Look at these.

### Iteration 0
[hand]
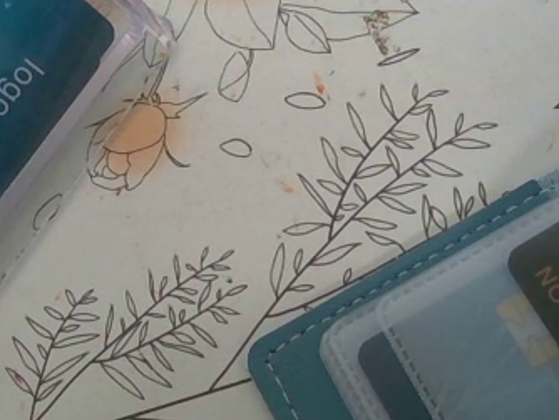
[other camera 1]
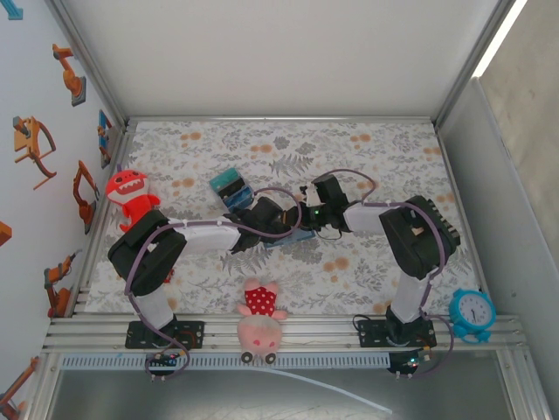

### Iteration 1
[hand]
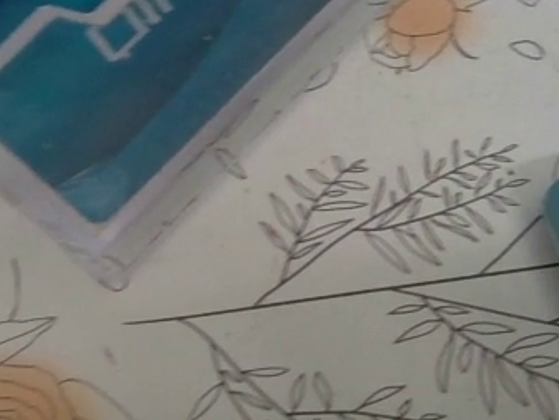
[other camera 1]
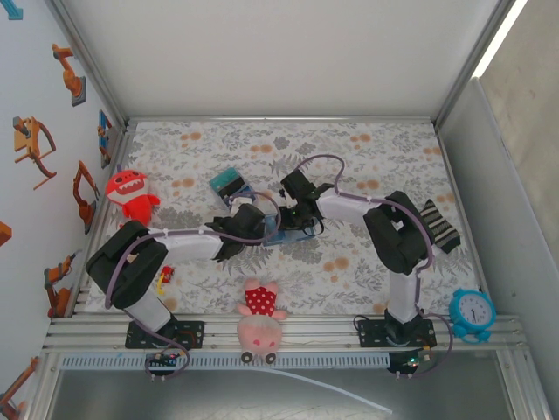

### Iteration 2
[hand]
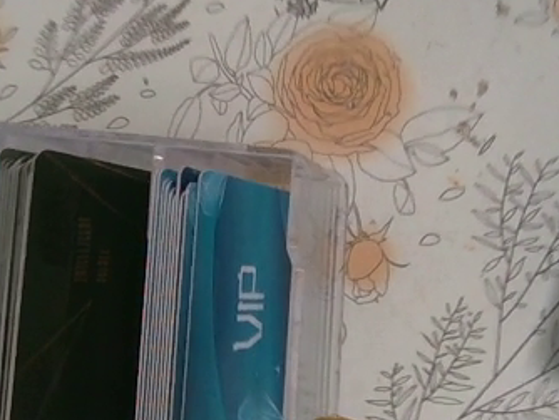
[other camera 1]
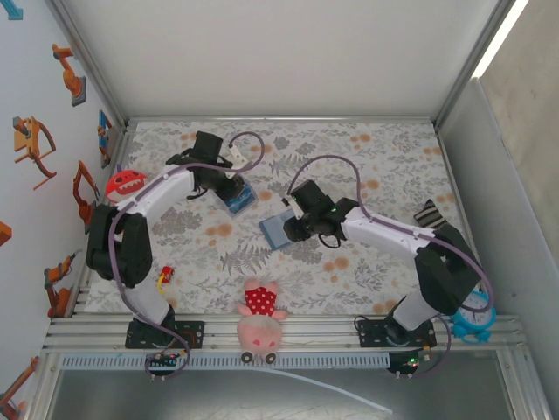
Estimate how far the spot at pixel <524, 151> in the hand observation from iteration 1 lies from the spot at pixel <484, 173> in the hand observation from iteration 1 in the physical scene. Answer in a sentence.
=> The real-world distance between the spot at pixel <484, 173> in the hand observation from iteration 1 and the spot at pixel <524, 151> in the hand observation from iteration 1 is approximately 0.8 cm.
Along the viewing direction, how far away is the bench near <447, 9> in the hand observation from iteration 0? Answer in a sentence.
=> Along the camera's viewing axis, the bench near <447, 9> in the hand observation from iteration 0 is 12.6 cm out.
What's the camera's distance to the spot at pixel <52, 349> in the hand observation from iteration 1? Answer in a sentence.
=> As far as I can tell, the spot at pixel <52, 349> in the hand observation from iteration 1 is 12.0 cm from the camera.
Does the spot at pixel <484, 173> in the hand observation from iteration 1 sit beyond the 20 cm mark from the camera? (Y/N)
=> N
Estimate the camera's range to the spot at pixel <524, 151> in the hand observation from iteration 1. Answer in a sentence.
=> The spot at pixel <524, 151> in the hand observation from iteration 1 has a depth from the camera of 12.5 cm.
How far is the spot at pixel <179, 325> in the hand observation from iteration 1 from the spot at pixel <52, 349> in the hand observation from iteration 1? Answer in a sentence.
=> The spot at pixel <179, 325> in the hand observation from iteration 1 and the spot at pixel <52, 349> in the hand observation from iteration 1 are 2.4 cm apart.
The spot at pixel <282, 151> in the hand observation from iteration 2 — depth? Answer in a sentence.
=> Measured from the camera, the spot at pixel <282, 151> in the hand observation from iteration 2 is 19.7 cm away.
